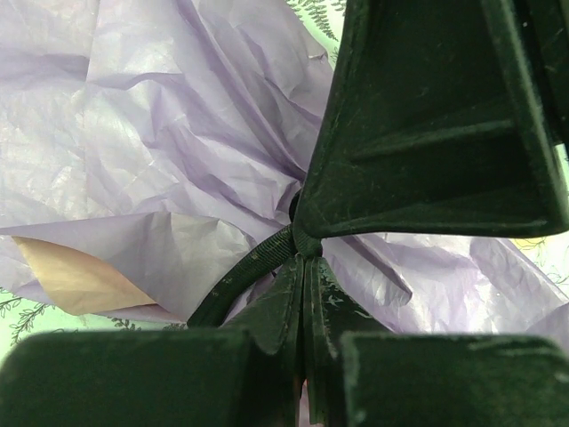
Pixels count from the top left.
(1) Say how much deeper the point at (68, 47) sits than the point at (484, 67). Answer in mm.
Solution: 128
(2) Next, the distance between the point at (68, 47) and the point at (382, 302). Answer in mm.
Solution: 198
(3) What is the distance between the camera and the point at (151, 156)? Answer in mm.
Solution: 184
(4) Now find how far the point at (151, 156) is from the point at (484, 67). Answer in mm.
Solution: 150
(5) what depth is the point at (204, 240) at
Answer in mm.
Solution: 149
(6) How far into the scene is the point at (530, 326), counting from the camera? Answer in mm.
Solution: 154
